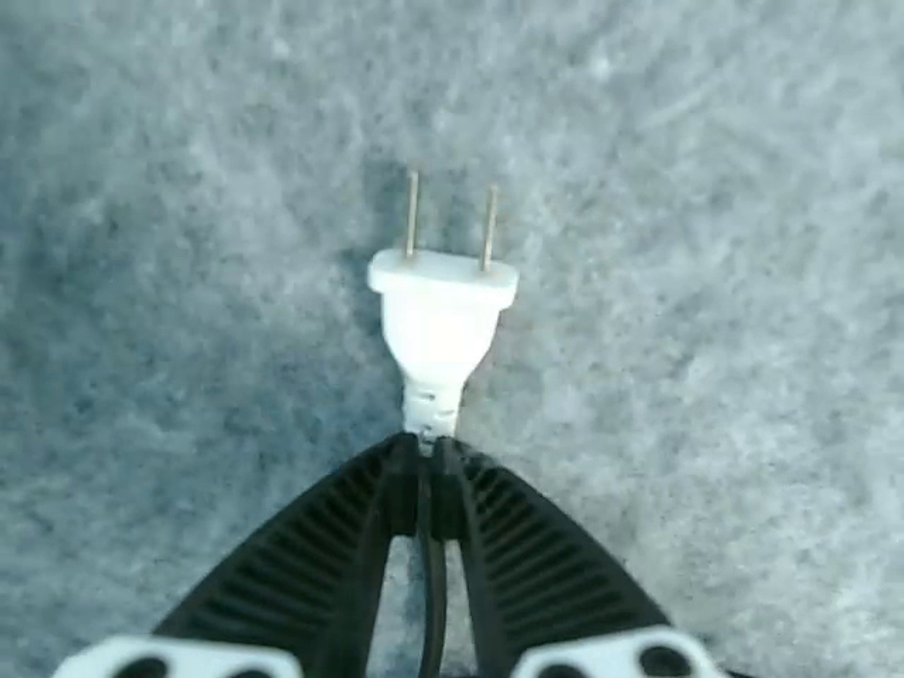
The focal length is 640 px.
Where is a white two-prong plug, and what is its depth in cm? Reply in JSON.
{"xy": [439, 318], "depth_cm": 10.3}
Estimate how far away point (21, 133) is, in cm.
10.9
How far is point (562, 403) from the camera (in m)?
0.120
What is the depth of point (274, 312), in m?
0.118
